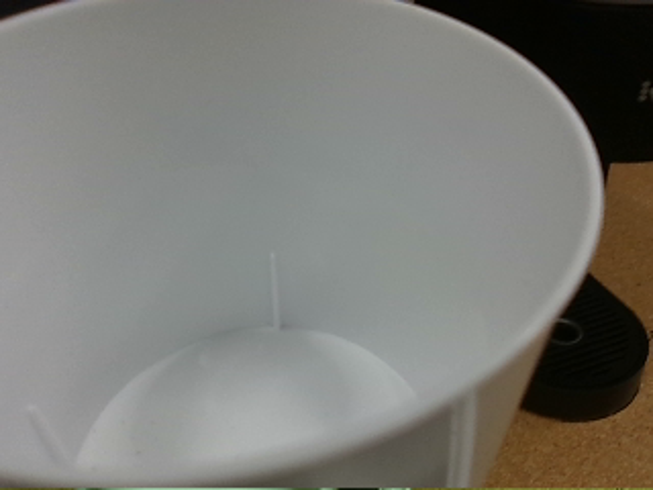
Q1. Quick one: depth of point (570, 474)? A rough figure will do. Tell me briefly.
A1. Looking through the camera, point (570, 474) is about 40 cm away.

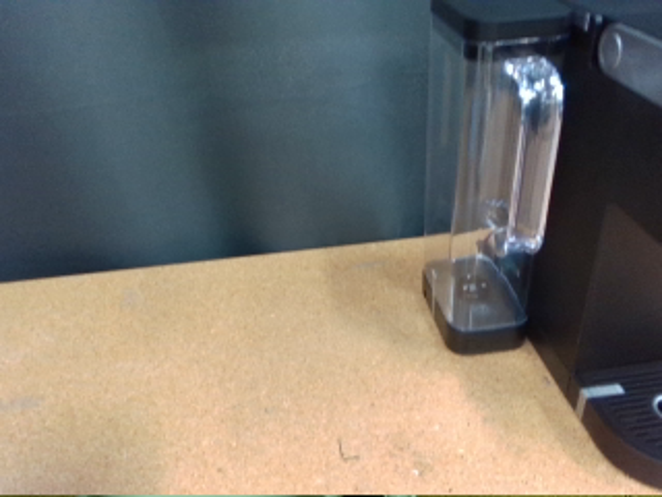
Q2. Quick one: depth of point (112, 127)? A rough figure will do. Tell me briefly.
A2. Looking through the camera, point (112, 127) is about 66 cm away.

